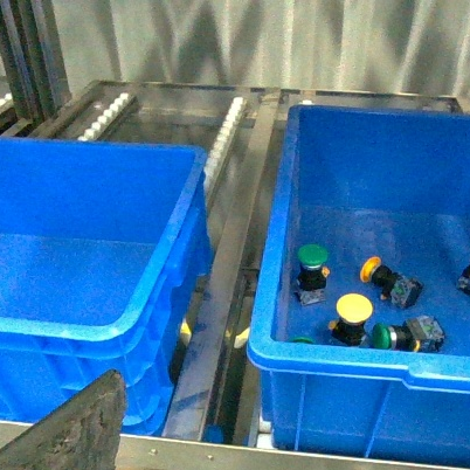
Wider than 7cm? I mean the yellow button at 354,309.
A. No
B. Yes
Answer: A.
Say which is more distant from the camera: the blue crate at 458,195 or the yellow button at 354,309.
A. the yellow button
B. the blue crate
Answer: B.
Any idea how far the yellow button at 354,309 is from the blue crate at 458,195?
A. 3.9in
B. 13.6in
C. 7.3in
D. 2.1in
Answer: B.
